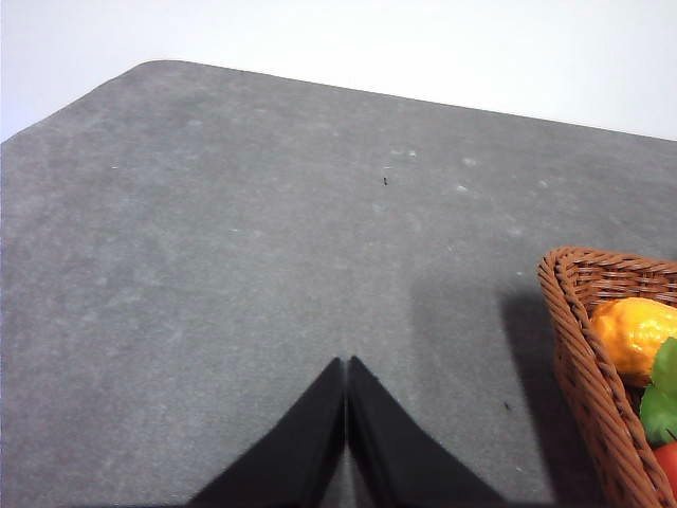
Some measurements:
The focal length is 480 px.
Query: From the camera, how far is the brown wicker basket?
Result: 290 mm
